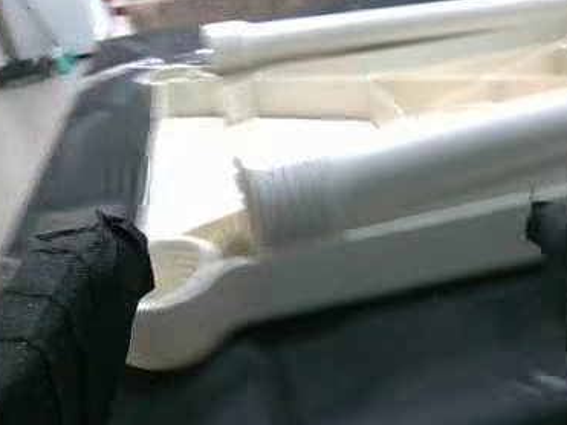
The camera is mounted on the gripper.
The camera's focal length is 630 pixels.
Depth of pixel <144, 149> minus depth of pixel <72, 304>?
Roughly 42.8 cm farther from the camera.

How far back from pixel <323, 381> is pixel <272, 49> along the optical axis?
Depth difference is 29.2 cm.

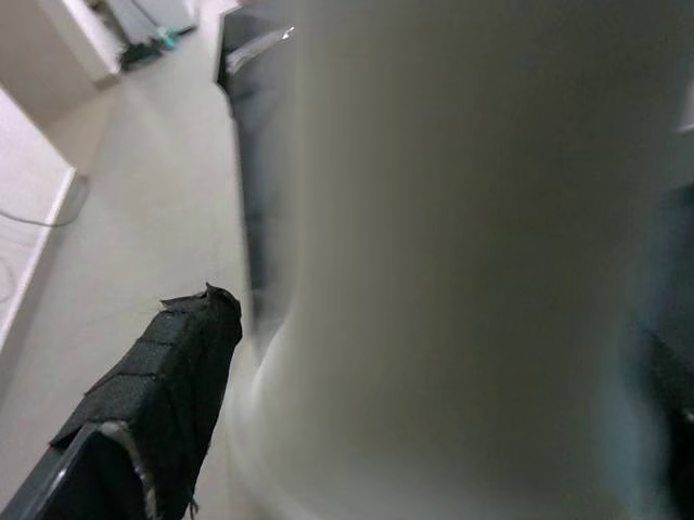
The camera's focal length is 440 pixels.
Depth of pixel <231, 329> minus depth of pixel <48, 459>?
Roughly 4.1 cm farther from the camera.

